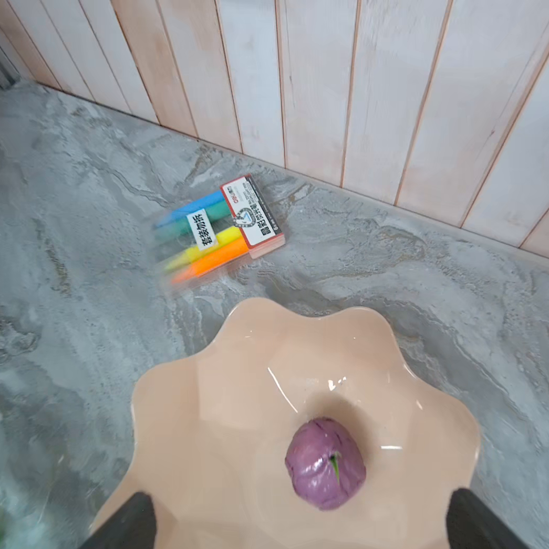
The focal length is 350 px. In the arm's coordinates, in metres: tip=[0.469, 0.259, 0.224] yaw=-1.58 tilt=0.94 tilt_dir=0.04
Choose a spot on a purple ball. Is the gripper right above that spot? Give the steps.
Purple ball: at (324, 463)
Spot straight below the gripper: (314, 504)
Gap right in the image ≈ 0.008 m
Gap up in the image ≈ 0.023 m
Image right, in the arm's axes = (cos(yaw), sin(yaw)) = (cos(-1.58), sin(-1.58)) = (-0.009, -1.000)
Image up, in the arm's axes = (-sin(yaw), cos(yaw)) = (1.000, -0.009)
Move = gap right × image right + gap up × image up = 0.008 × (-0.009, -1.000) + 0.023 × (1.000, -0.009) = (0.023, -0.008) m
Target = tip + move = (0.469, 0.259) + (0.023, -0.008) = (0.492, 0.251) m
Distance to move = √(0.023² + (-0.008)²) = 0.024 m
Lined up (within 0.02 m)? 0.024 ≥ 0.02, so no
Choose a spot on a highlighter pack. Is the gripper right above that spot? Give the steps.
Highlighter pack: at (223, 230)
Spot straight below the gripper: (314, 504)
Gap right in the image ≈ -0.089 m
Gap up in the image ≈ 0.239 m
Image right, in the arm's axes = (cos(yaw), sin(yaw)) = (cos(-1.58), sin(-1.58)) = (-0.009, -1.000)
Image up, in the arm's axes = (-sin(yaw), cos(yaw)) = (1.000, -0.009)
Move = gap right × image right + gap up × image up = -0.089 × (-0.009, -1.000) + 0.239 × (1.000, -0.009) = (0.240, 0.087) m
Target = tip + move = (0.469, 0.259) + (0.240, 0.087) = (0.709, 0.346) m
Distance to move = √(0.240² + 0.087²) = 0.255 m
Lined up (within 0.02 m)? 0.255 ≥ 0.02, so no
